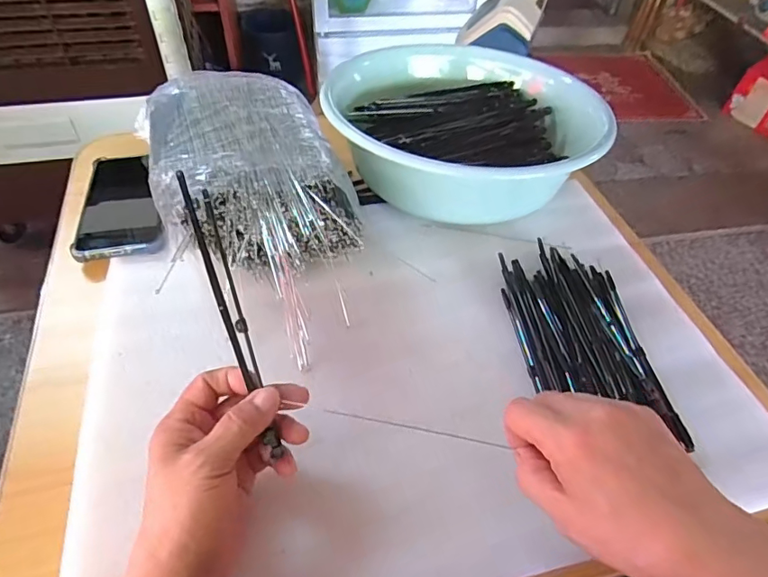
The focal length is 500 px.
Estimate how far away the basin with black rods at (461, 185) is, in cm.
54.5
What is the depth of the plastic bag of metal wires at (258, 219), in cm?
46.8
